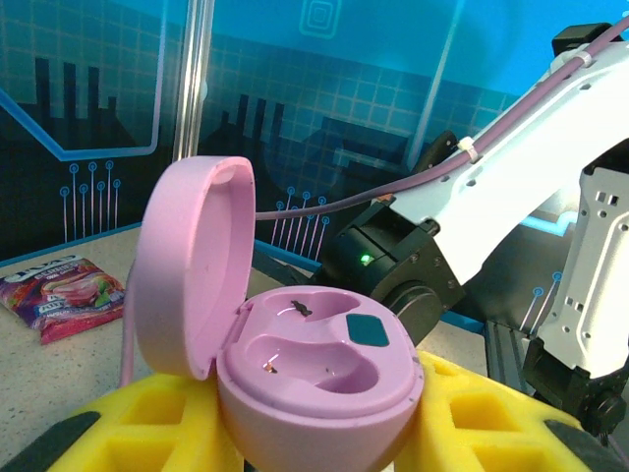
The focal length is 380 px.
Q1. Next: point 418,376 or point 63,319, which is closer to the camera? Answer in a sentence.
A1. Measured from the camera, the closer of point 418,376 and point 63,319 is point 418,376.

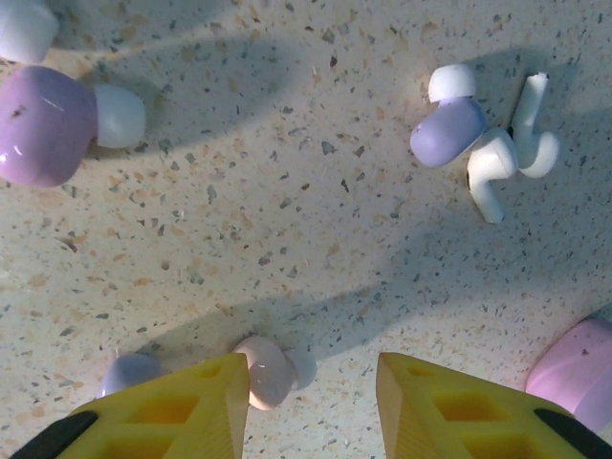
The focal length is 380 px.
Q2. Next: the tiny pale-pink earbud at 268,371 or point 561,99, which is closer to the camera? Answer in a sentence.
A2. Measured from the camera, the closer of the tiny pale-pink earbud at 268,371 and point 561,99 is the tiny pale-pink earbud at 268,371.

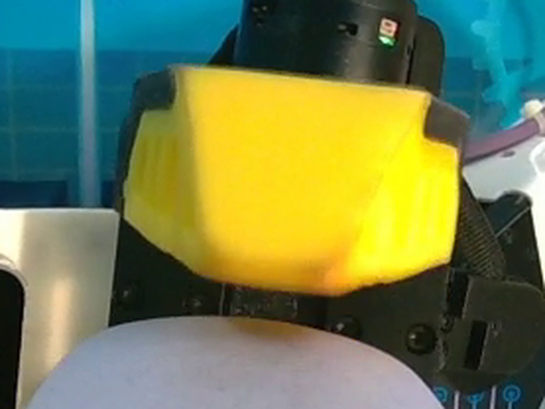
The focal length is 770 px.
Q3. Next: point 115,392 or point 60,26, which is closer to the camera? Answer in a sentence.
A3. Measured from the camera, the closer of point 115,392 and point 60,26 is point 115,392.

